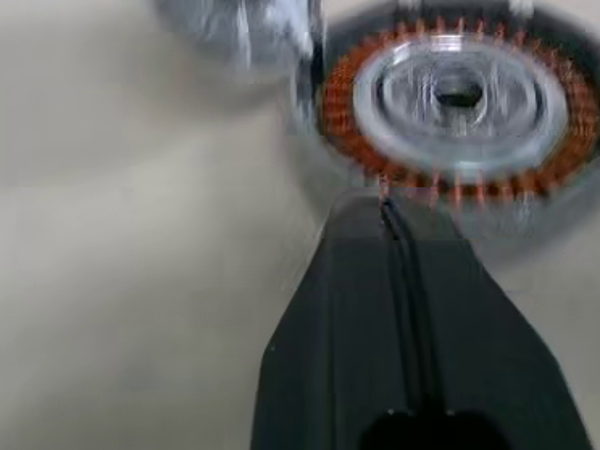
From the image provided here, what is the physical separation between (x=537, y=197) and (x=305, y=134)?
0.190ft

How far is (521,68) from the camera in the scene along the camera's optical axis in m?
0.175

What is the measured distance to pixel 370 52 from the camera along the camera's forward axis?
0.186 m

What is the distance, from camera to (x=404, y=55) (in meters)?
0.181

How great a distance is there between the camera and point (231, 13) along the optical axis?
0.155 m

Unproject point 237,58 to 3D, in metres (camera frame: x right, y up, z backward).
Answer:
(-0.015, 0.041, -0.154)

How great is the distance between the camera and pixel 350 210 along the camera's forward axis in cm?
9.0

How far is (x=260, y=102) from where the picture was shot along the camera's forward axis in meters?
0.206

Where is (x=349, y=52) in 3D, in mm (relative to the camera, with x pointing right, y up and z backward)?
(14, 52, -187)

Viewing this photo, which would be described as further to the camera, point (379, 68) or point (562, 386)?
point (379, 68)

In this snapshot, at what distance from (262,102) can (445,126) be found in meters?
0.069

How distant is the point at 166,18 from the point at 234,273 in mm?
64

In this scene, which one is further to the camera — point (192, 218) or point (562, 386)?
point (192, 218)

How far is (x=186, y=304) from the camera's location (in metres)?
0.158

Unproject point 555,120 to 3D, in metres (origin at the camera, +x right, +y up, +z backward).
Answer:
(0.066, 0.027, -0.162)

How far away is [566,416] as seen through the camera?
6.2cm

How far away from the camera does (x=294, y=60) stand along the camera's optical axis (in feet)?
0.566

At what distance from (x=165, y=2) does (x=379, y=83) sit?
0.210 feet

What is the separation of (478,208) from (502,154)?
2.0 centimetres

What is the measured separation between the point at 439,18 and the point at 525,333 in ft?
0.485
